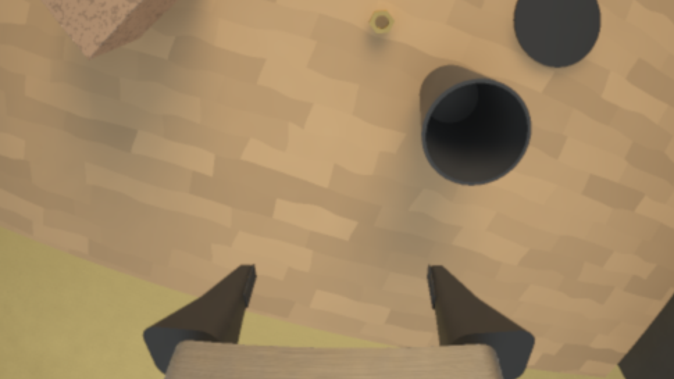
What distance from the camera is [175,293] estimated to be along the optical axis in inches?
57.20

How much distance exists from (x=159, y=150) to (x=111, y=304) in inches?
51.84

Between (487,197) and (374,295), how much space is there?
0.17m

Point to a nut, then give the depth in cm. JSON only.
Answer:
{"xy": [385, 28], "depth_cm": 37.4}

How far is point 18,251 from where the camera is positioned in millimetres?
1413

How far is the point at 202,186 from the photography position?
0.46 m

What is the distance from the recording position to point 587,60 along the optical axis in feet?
1.26

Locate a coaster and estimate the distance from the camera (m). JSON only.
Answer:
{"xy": [557, 20], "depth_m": 0.366}

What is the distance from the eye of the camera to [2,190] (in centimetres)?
47.6

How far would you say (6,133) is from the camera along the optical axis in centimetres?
44.0

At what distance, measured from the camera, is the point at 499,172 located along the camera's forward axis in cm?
33.2

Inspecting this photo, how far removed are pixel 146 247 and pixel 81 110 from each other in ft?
0.58

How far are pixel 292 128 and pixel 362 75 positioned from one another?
3.27 inches

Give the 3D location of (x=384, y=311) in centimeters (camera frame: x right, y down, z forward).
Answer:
(5.6, 14.8, 53.4)

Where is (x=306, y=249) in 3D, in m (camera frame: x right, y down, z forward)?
(-0.034, 0.065, 0.495)

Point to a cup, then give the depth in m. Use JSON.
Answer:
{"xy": [471, 125], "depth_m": 0.400}

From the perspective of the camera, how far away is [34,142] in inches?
17.48
